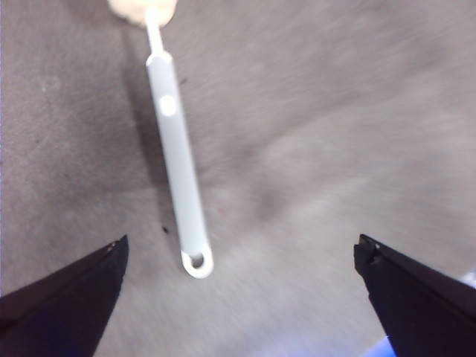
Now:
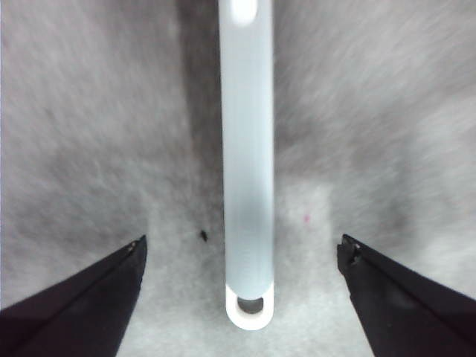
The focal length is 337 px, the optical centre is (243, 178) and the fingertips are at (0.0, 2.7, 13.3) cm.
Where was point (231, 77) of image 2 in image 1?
[168, 140]
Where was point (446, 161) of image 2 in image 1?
[284, 168]
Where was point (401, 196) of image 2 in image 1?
[266, 189]
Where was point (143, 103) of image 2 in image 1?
[120, 162]
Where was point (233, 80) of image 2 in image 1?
[169, 141]
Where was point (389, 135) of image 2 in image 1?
[252, 159]
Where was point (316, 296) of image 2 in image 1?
[234, 252]
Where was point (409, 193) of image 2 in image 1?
[269, 187]
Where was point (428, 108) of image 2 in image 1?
[268, 144]
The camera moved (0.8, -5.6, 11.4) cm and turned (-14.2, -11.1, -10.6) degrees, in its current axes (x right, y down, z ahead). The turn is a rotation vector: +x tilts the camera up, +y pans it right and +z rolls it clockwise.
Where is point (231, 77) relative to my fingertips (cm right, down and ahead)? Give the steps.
Match in image 1: (168, 140)
Lens distortion: small
With the camera's turn undone = (168, 140) rotated by (14.2, 11.1, 10.6) degrees = (248, 45)
Shift in y = 45 - 77 = -32 px
Pixels from centre = 45 - 178 = -133 px
Depth = (focal length * move down - pixels from centre * move ahead) / shift = (337 * (-5.6) - (-133) * 11.4) / (-32) = (-1887.2 - (-1516.2)) / (-32) = -371 / (-32) = 11.6 cm
Right of the camera = (x - centre x) * depth / focal length = (231 - 243) * 11.6 / 337 = -0.4 cm
Down from the camera = (y - centre y) * depth / focal length = (77 - 178) * 11.6 / 337 = -3.5 cm
From the fingertips = (right, down, depth) - fingertips = (-0.4, -3.5, 11.6) - (0.0, 2.7, 13.3) = (-0.4, -6.2, -1.7) cm
Would closing now pinch that exact spot? no
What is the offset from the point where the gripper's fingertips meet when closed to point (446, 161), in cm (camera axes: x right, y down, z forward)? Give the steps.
Match in image 1: (284, 168)
Lens distortion: small
With the camera's turn undone = (284, 168) rotated by (14.2, 11.1, 10.6) degrees = (365, 95)
Shift in x = 365 - 446 = -81 px
Pixels from centre = 365 - 243 = 122 px
Depth = (focal length * move right - pixels from centre * move ahead) / shift = (337 * 0.8 - 122 * 11.4) / (-81) = (269.6 - 1390.8) / (-81) = -1121.2 / (-81) = 13.8 cm
Right of the camera = (x - centre x) * depth / focal length = (446 - 243) * 13.8 / 337 = 8.3 cm
Down from the camera = (y - centre y) * depth / focal length = (161 - 178) * 13.8 / 337 = -0.7 cm
From the fingertips = (right, down, depth) - fingertips = (8.3, -0.7, 13.8) - (0.0, 2.7, 13.3) = (8.3, -3.4, 0.5) cm
Would closing now pinch that exact spot? no
